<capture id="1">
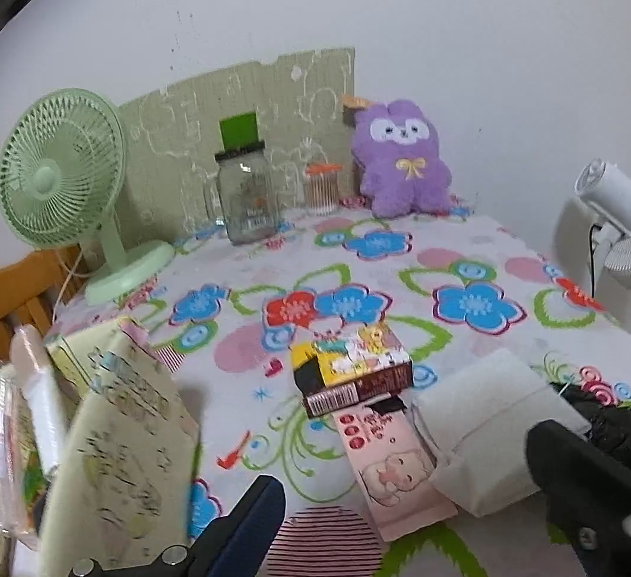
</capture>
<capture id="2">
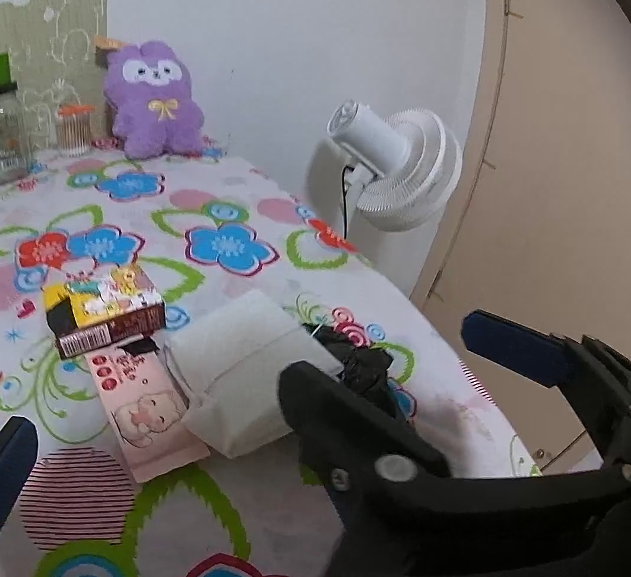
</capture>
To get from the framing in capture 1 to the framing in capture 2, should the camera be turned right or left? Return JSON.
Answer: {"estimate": "right"}
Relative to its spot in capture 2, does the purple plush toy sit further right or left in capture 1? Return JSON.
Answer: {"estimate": "right"}
